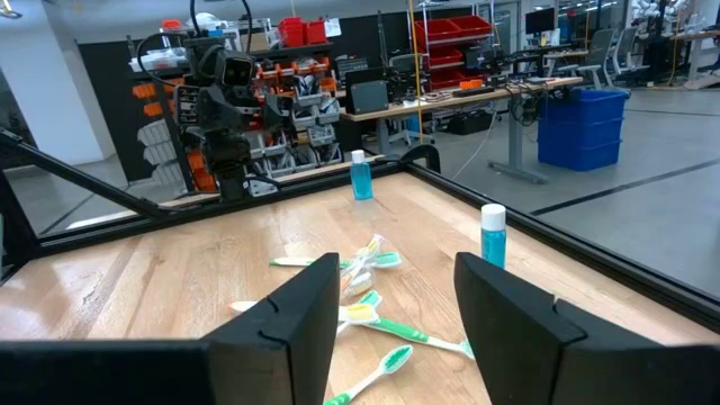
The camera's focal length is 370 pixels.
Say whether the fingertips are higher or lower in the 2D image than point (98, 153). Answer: Lower
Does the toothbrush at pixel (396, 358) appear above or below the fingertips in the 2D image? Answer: Below
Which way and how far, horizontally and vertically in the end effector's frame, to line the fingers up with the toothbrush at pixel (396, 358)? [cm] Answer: Right by 1.7 cm, then down by 16.3 cm
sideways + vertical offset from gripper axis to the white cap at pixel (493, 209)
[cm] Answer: Right by 11.8 cm, then down by 7.5 cm
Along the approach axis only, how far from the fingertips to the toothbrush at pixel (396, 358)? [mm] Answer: About 135 mm
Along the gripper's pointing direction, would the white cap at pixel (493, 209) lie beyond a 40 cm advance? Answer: No
